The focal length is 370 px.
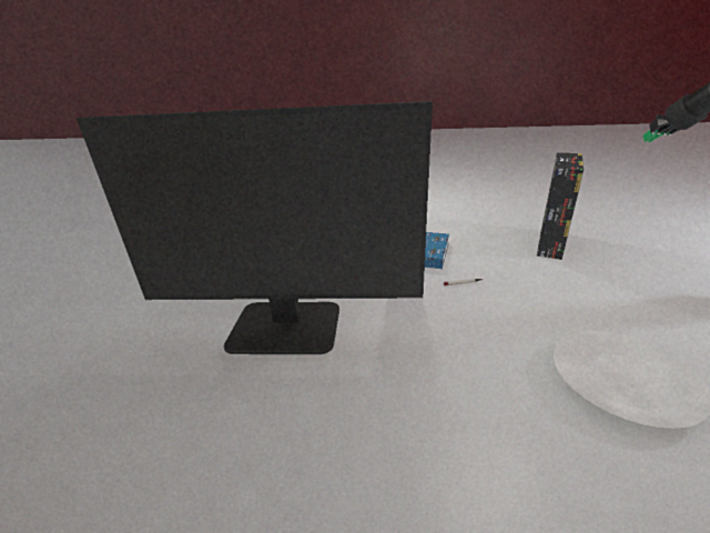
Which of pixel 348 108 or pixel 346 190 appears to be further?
pixel 346 190

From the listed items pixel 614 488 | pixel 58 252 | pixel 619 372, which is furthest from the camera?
pixel 58 252

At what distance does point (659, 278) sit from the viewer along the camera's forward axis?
888 mm

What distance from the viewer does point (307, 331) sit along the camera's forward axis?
756 mm

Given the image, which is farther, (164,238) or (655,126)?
(655,126)

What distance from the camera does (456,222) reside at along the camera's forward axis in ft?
4.107

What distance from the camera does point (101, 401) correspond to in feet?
2.071

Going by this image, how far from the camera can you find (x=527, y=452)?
513mm

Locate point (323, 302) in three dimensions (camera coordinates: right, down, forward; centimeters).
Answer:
(-7.2, 8.2, 84.6)

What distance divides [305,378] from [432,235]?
0.610 metres

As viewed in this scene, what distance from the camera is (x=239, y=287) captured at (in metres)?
0.739

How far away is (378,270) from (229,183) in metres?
0.308

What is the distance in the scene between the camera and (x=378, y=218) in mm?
652

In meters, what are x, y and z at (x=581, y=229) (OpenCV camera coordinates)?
(0.708, -0.116, 1.156)

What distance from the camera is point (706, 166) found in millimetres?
1705

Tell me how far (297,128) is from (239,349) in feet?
1.387

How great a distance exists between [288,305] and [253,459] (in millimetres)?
308

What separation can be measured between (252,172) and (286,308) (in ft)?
0.935

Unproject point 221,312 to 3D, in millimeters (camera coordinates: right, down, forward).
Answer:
(-306, 105, 848)

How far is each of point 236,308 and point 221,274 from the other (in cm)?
15.6

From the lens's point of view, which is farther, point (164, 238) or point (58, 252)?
point (58, 252)

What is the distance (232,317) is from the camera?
0.831 metres

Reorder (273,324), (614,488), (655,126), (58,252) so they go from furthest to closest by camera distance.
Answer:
(58,252) > (655,126) > (273,324) > (614,488)
